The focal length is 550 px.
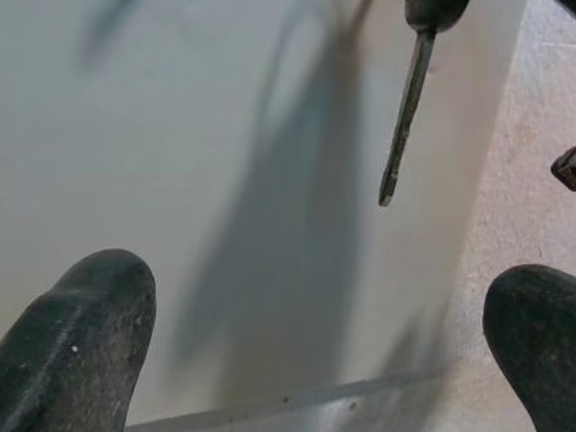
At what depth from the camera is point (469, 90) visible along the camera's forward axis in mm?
192

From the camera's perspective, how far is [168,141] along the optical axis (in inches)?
5.71

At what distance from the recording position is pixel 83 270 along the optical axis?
3.52 inches

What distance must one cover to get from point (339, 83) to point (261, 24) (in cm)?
3.1

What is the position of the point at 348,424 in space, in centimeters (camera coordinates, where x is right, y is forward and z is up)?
(2.5, 22.5, -8.7)

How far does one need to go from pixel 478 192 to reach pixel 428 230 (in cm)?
2.7

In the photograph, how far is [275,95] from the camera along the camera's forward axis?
156mm

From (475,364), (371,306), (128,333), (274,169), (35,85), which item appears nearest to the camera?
(128,333)

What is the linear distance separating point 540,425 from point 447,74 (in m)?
0.13

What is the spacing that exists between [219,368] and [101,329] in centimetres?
11.1

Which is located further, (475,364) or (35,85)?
(475,364)

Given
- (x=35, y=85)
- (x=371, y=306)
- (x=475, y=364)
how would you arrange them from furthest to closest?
(x=475, y=364) → (x=371, y=306) → (x=35, y=85)

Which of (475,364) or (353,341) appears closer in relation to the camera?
(353,341)

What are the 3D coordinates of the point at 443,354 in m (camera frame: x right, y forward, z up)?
(0.069, 0.239, -0.061)

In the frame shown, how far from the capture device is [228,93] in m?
0.15

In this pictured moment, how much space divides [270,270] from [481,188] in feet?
0.31

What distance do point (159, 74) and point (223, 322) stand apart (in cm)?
7.9

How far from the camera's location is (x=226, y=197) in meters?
0.16

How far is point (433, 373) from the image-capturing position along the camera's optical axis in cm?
24.0

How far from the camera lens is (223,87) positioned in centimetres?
14.8

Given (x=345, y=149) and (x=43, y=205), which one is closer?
(x=43, y=205)

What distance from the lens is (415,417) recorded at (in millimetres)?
246

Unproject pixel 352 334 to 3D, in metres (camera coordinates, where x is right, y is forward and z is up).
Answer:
(0.024, 0.205, -0.045)
